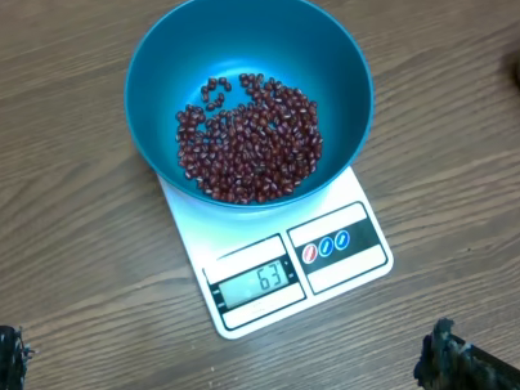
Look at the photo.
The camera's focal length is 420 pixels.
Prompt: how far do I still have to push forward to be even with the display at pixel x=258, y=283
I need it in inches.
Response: Around 7.7 inches.

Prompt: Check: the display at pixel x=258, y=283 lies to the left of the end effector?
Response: No.

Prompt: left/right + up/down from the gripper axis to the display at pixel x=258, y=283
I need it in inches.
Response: 0.9 inches right, 5.1 inches down.

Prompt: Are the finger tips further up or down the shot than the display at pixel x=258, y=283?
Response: Down.

